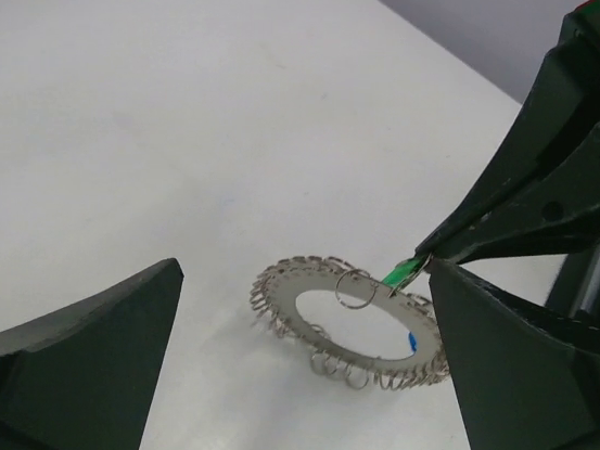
(1) Determine whether pixel (x=215, y=265) is positioned at a distance of less than 8.6 in from the camera. Write 1 for yes and 0 for no.
Solution: 0
(2) Tell me how far into the scene pixel (x=586, y=196) sits, measured from the camera. I need it in inches.
Solution: 5.4 in
(3) Am I right that pixel (x=318, y=105) is closer to the camera than pixel (x=61, y=244), or not? Write 1 for yes and 0 for no.
Solution: 0
(4) Judge whether pixel (x=272, y=240) lies more than 8.5 in away from the camera. Write 1 for yes and 0 for no.
Solution: 1
(5) How far is pixel (x=586, y=196) from pixel (x=318, y=105) (inches)?
Solution: 16.3 in
(6) What is the depth value of pixel (x=356, y=1) (inches)?
Solution: 27.5 in
